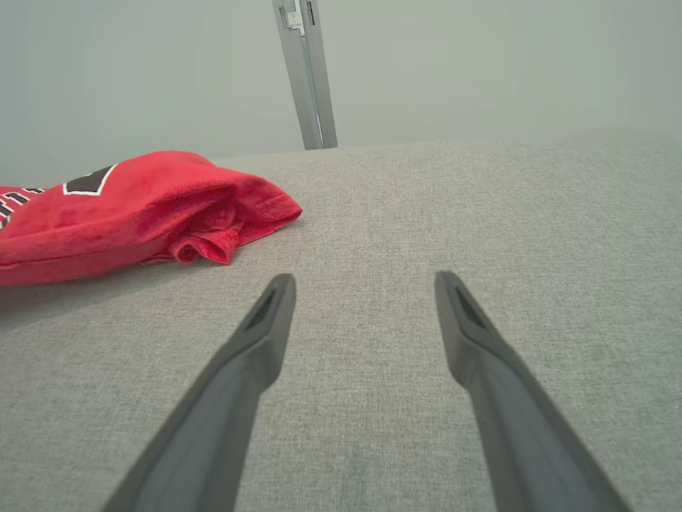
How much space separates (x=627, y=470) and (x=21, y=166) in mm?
1228

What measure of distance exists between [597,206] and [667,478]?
0.195 meters

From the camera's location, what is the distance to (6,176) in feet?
2.969

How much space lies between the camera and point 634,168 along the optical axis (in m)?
0.303

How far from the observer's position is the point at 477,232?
25.0cm

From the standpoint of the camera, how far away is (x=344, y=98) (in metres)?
0.694

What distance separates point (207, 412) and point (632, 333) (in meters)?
0.210

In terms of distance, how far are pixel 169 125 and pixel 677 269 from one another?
2.794 ft

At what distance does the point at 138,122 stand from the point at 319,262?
2.391 ft

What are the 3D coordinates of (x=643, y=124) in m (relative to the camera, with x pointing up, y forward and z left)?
(0.249, 0.625, -0.571)

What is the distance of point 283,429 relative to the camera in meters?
0.166

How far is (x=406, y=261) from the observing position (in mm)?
236

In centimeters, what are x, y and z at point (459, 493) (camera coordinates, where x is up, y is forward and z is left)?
(-9.6, 13.8, -4.8)

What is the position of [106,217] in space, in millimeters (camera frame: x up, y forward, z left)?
(25, 230, 152)

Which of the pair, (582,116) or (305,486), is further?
(582,116)

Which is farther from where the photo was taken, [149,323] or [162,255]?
[162,255]

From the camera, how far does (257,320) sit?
0.092 m

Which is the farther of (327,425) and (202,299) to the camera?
(202,299)

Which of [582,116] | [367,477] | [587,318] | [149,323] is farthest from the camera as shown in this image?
[582,116]

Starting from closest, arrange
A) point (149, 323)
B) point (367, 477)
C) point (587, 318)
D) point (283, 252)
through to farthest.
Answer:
point (367, 477) < point (587, 318) < point (149, 323) < point (283, 252)

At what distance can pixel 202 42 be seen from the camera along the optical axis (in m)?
0.646

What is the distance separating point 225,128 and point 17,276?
595mm

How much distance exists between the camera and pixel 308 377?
182 mm
